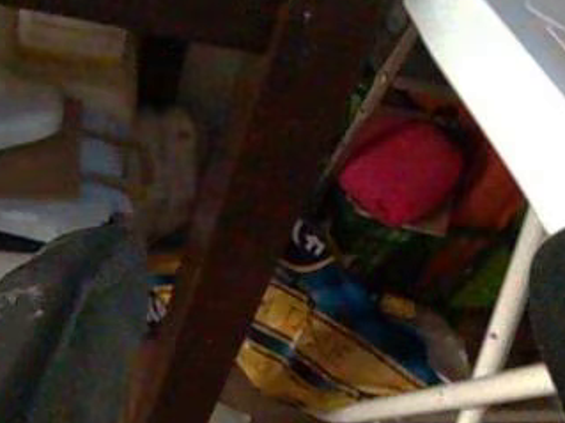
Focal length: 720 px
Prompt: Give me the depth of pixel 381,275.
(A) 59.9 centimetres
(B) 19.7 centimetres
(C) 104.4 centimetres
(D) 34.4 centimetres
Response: (C)

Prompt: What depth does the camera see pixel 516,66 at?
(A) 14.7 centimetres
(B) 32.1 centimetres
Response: (B)

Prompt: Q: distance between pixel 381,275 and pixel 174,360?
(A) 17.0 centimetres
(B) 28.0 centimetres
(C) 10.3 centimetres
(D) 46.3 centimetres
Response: (D)

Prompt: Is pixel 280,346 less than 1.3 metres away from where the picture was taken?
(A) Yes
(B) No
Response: (A)

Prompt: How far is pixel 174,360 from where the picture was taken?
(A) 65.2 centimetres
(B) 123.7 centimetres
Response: (A)

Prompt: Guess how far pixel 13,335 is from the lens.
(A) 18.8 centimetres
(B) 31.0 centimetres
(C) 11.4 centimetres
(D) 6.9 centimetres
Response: (D)

